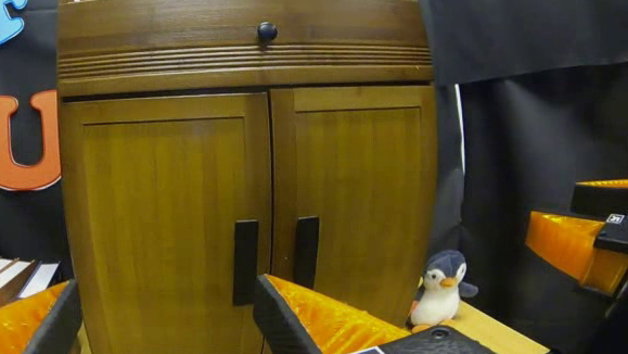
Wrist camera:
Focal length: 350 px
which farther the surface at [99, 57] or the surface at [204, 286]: surface at [204, 286]
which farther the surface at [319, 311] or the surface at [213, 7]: surface at [213, 7]
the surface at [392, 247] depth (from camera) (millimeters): 537
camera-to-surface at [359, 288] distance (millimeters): 530
